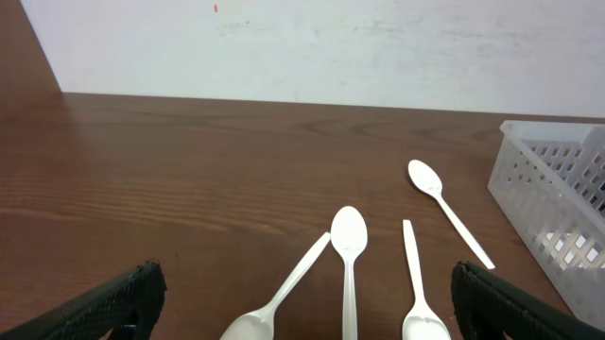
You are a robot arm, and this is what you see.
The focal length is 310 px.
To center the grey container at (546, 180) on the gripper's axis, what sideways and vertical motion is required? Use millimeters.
222 millimeters right, then 59 millimeters down.
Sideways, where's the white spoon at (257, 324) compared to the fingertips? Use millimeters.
36 millimeters left.
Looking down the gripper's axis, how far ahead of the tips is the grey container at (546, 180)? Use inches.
~6.9 inches.
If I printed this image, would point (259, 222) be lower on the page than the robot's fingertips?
No.
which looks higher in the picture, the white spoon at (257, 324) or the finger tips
The finger tips.
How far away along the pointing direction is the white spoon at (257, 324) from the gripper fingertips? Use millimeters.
~90 millimeters.
